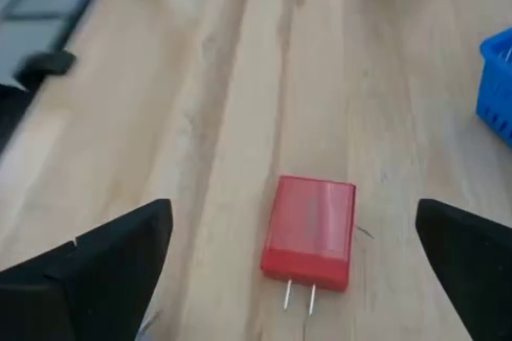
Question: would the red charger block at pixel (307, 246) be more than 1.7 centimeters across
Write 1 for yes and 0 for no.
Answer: 1

